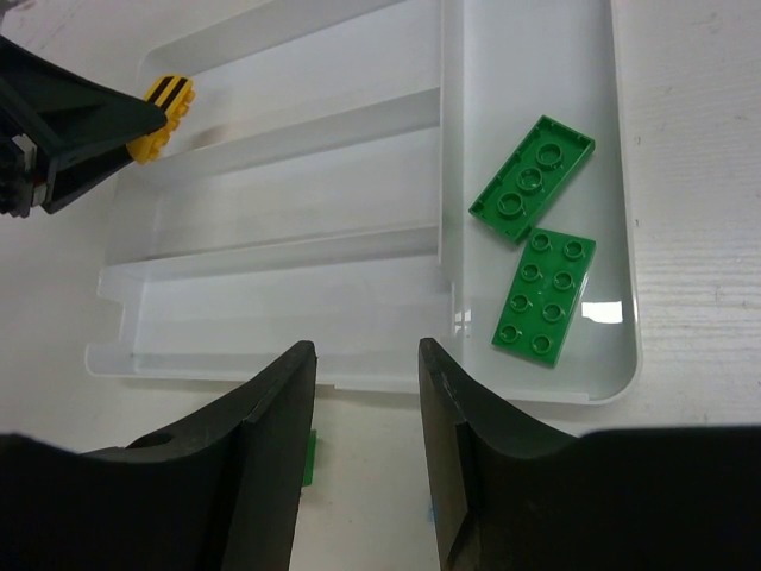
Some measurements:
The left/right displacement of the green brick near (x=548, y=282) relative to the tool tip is 3.4 in right.
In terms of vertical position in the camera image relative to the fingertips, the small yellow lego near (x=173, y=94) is further up.
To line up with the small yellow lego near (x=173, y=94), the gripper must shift left.
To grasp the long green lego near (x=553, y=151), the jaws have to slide right.
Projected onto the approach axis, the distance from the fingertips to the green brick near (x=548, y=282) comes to 2.6 in.
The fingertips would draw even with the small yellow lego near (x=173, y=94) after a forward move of 8.6 in.
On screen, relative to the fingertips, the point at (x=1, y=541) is lower.
